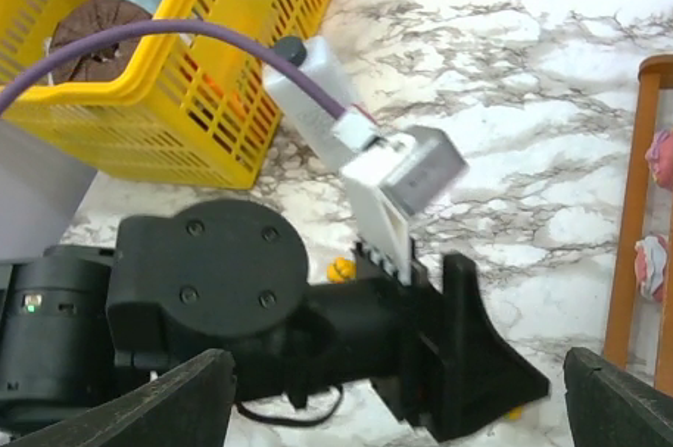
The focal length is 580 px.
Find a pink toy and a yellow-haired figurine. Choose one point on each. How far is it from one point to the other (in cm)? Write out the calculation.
Pink toy: pixel (653, 247), depth ~ 48.3 cm
Yellow-haired figurine: pixel (337, 268), depth ~ 60.4 cm
Difference across the image ~ 28.1 cm
Depth difference = 60.4 - 48.3 = 12.1 cm
Straight-line distance = sqrt(difference across the image**2 + depth difference**2) = sqrt(28.1**2 + 12.1**2) = 30.6 cm
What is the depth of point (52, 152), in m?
0.837
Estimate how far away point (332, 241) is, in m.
0.683
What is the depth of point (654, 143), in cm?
52.7
